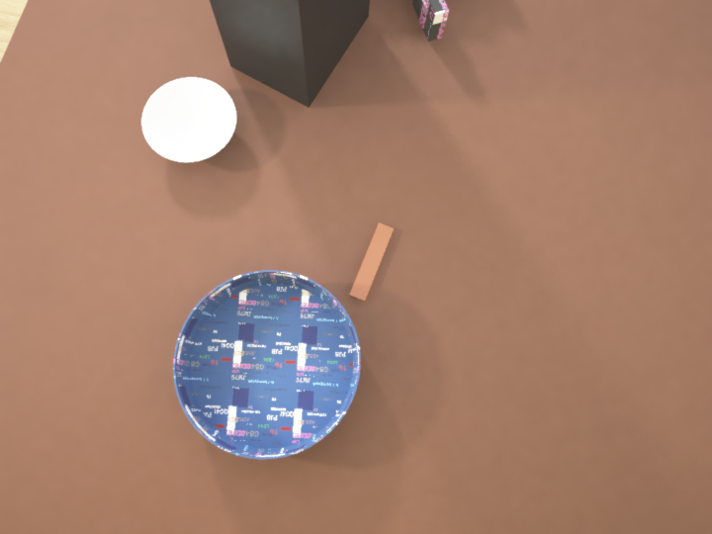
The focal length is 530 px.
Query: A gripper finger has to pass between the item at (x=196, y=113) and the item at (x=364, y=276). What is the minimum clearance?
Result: 6 inches
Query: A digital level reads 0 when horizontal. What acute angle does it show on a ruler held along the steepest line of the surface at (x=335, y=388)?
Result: 0°
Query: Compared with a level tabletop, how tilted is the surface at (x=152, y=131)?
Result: 49°
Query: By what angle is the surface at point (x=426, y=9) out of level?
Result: 89°
